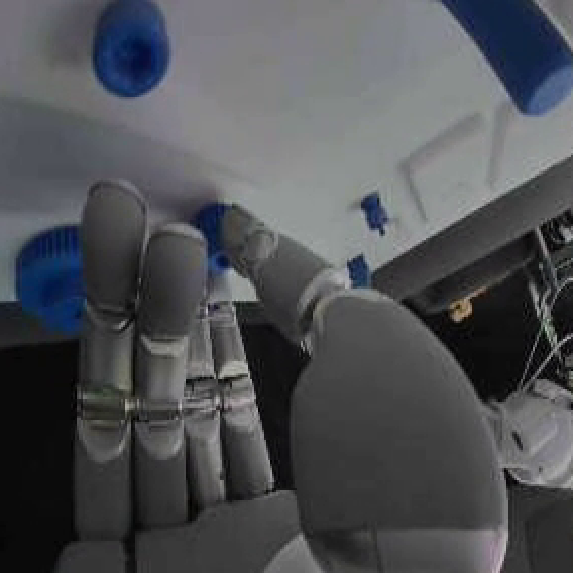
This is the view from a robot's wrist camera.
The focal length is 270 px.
greater camera distance (the surface at (501, 291), the surface at (77, 172)) ... surface at (501, 291)
distance camera to the task board located at (301, 79) (inches) ... 3.1
depth at the surface at (309, 97) (inches) ... 3.4
